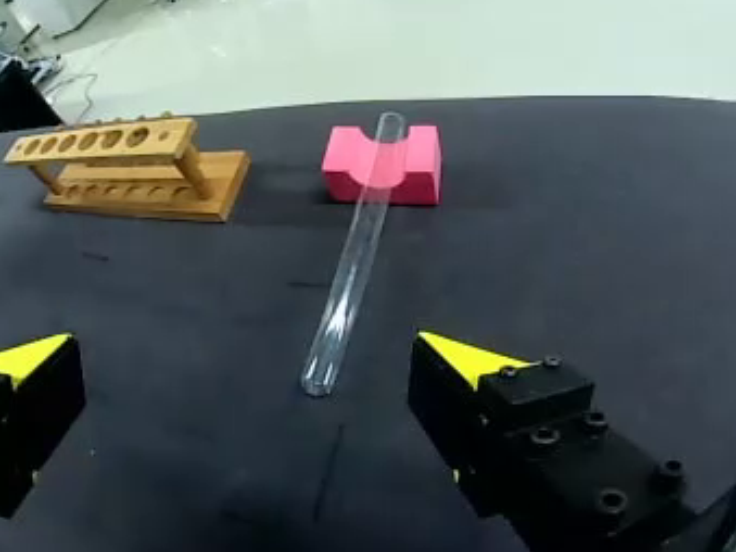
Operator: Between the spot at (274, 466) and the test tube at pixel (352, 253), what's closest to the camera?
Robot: spot at (274, 466)
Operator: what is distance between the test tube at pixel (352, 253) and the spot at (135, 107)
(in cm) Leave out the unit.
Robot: 209.9
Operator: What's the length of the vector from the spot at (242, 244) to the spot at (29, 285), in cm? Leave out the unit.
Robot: 23.3
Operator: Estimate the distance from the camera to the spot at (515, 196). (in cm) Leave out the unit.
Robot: 31.5
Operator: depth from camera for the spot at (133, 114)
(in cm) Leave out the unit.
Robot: 187.6
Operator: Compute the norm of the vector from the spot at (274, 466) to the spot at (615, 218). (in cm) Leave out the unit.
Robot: 27.0
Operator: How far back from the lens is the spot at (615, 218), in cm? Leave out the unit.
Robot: 28.9
